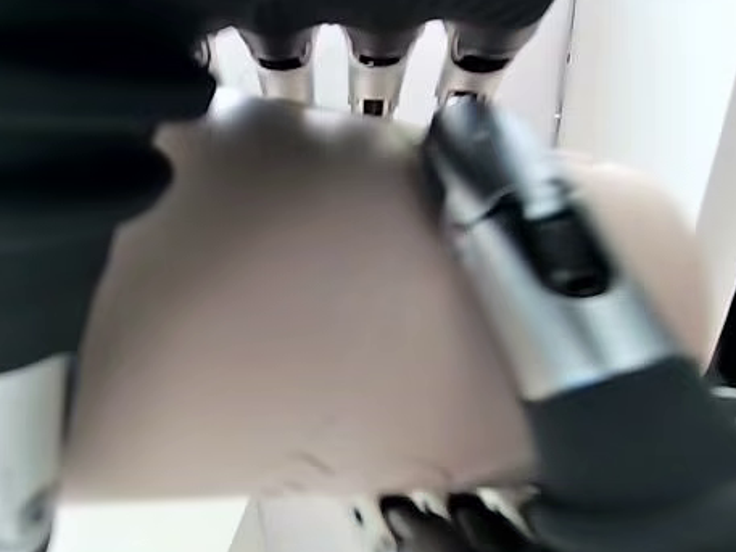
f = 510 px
1. What is the distance between the camera and pixel (260, 140)?
95 mm.
2. Checking: how far is pixel (509, 314) from my camera right now?
81 mm.
3. What is the Euclidean distance between pixel (305, 174) and pixel (260, 140)?
11 mm.
